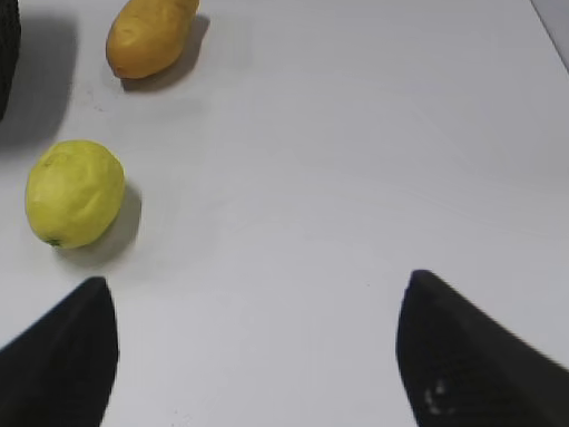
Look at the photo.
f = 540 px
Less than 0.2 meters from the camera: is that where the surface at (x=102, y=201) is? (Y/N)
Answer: N
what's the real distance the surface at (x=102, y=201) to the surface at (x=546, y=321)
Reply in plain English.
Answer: Around 0.305 meters.
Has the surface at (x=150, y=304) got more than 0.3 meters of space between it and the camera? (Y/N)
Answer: Y
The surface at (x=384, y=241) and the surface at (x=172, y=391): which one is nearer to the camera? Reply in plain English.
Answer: The surface at (x=172, y=391).
